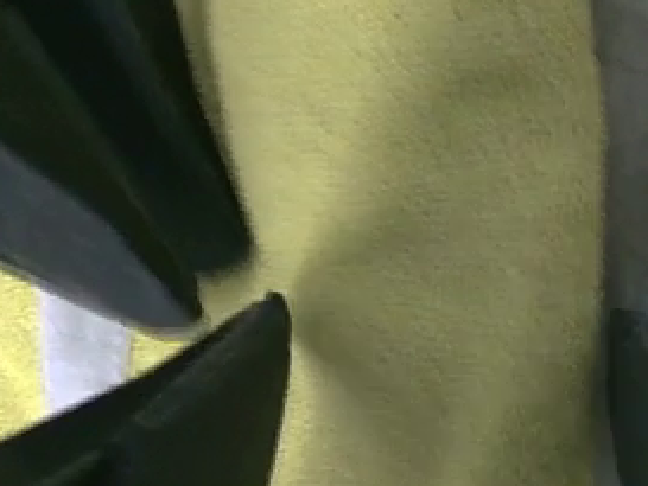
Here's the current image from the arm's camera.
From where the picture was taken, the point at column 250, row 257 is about 16.5cm away.
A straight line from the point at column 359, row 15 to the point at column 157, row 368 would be 5.9cm long.
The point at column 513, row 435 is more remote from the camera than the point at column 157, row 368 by 2.5cm.
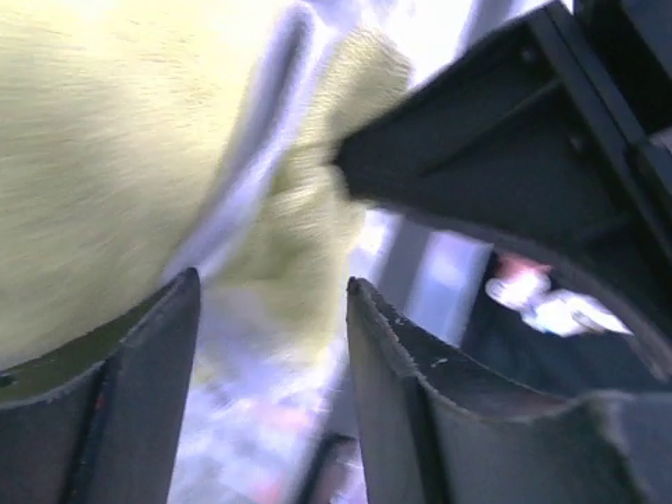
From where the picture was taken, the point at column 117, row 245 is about 13.3cm away.
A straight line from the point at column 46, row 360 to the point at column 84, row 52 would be 6.3cm long.
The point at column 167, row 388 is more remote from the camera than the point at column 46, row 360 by 3.4cm.
